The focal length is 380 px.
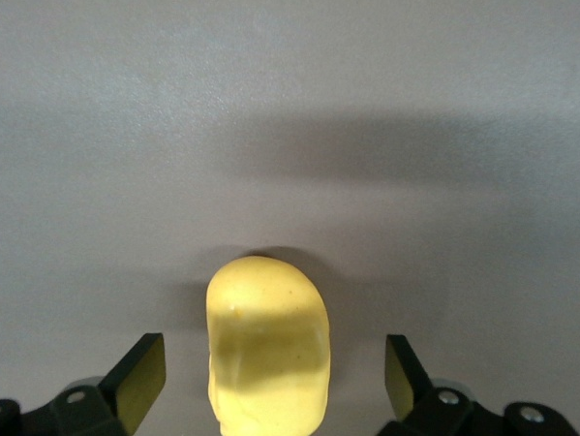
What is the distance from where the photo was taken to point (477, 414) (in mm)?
102

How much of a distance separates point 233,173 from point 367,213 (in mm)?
65

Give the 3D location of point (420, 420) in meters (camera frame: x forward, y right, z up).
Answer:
(0.091, 0.032, -0.050)

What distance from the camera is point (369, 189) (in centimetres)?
17.4

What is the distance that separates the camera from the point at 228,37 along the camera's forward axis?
0.16 metres

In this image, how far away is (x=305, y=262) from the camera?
0.601ft

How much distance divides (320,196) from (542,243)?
0.359ft

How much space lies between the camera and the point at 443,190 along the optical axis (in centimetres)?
17.2

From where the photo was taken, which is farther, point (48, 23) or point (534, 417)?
point (48, 23)

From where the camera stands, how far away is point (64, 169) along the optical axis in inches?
7.03

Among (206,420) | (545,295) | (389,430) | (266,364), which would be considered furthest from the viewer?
(206,420)

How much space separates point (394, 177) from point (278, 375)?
100 mm

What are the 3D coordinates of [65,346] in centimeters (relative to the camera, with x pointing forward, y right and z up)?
(20.1, -12.0, -6.8)

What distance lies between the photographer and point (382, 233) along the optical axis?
0.18 m

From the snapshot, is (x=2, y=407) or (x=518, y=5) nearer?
(x=2, y=407)

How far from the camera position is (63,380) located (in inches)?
8.13

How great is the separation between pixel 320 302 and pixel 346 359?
0.05 meters

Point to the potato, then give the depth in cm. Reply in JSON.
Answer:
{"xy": [268, 344], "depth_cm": 15.1}
